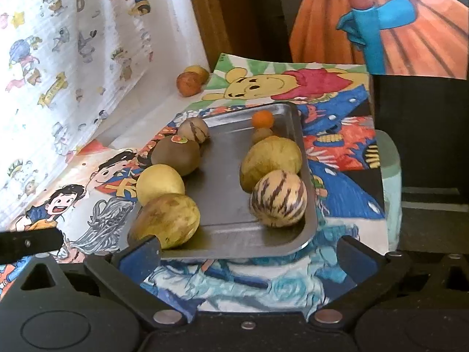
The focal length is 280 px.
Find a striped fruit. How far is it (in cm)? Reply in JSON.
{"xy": [279, 198], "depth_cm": 21.8}
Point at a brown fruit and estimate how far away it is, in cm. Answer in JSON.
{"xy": [176, 156], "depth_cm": 33.0}
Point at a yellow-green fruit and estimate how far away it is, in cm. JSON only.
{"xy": [270, 161], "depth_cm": 26.3}
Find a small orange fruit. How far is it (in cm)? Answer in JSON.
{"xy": [262, 119], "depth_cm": 39.1}
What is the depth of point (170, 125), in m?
0.506
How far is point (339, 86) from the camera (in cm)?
47.7
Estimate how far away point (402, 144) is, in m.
0.862
